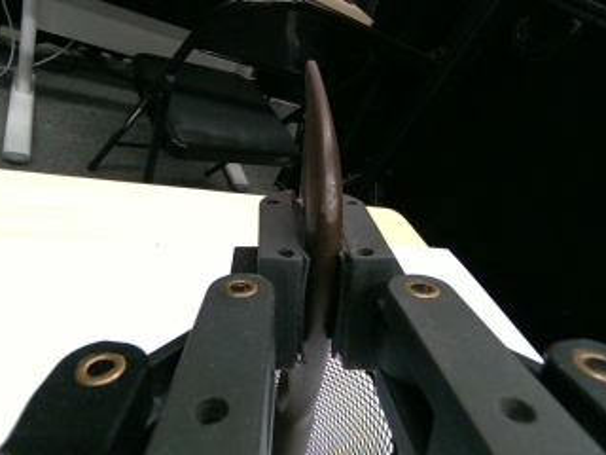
| pixel 106,353 observed depth (centimeters) | 5.9 |
| pixel 38,105 behind pixel 182,241 (depth) (centimeters) | 100.7 |
| more distant: pixel 478,163 or pixel 211,131 | pixel 478,163 |
| depth order pixel 461,25 vs pixel 25,306 - farther | pixel 461,25 |
| 3D dist pixel 106,353 to pixel 182,241 (centimeters) | 29.9 |
| d(pixel 211,131, pixel 25,306) (centimeters) | 75.2 |
| pixel 38,105 to pixel 461,25 dist (centimeters) | 137.8 |
